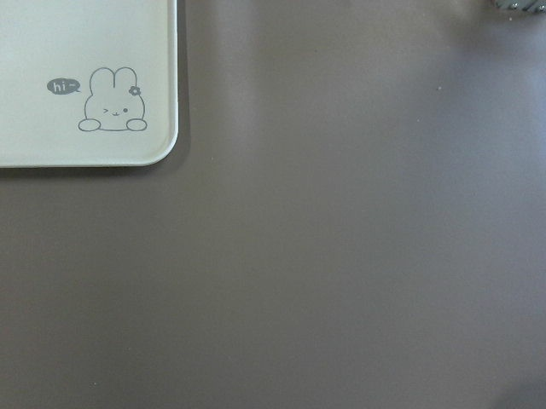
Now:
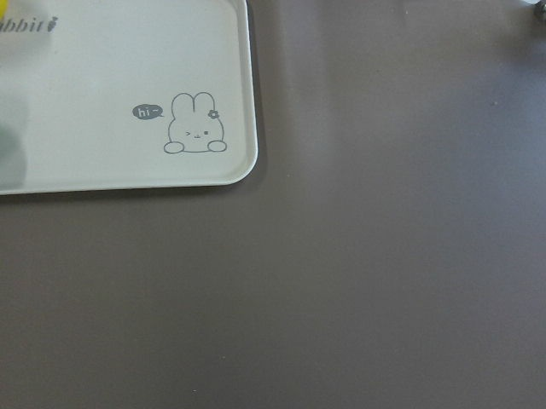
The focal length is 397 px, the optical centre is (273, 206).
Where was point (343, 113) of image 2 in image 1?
[275, 94]
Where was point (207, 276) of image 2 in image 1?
[118, 262]
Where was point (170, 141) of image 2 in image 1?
[85, 117]
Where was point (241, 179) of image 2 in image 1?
[160, 160]
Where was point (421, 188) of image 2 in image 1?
[355, 175]
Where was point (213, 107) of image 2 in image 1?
[135, 84]
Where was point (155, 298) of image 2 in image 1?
[60, 284]
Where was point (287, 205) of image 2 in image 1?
[210, 189]
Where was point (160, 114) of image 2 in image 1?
[77, 89]
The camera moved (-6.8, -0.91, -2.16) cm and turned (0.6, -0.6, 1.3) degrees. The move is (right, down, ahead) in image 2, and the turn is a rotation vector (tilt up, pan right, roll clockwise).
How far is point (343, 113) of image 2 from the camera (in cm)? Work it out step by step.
Match in image 1: (275, 94)
Lens distortion: small
Without the rotation = (275, 94) rotated by (-0.6, 0.6, -1.3) degrees = (277, 98)
Parallax in x = 277 - 343 = -66 px
Pixels from centre = 277 - 273 = 4 px
Depth = (focal length * move right - pixels from centre * move ahead) / parallax = (397 * (-6.8) - 4 * (-2.16)) / (-66) = (-2699.6 - (-8.64)) / (-66) = -2690.96 / (-66) = 40.8 cm
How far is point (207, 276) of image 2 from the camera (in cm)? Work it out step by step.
Match in image 1: (118, 262)
Lens distortion: small
Without the rotation = (118, 262) rotated by (-0.6, 0.6, -1.3) degrees = (124, 269)
Parallax in x = 124 - 207 = -83 px
Pixels from centre = 124 - 273 = -149 px
Depth = (focal length * move right - pixels from centre * move ahead) / parallax = (397 * (-6.8) - (-149) * (-2.16)) / (-83) = (-2699.6 - 321.84) / (-83) = -3021.44 / (-83) = 36.4 cm
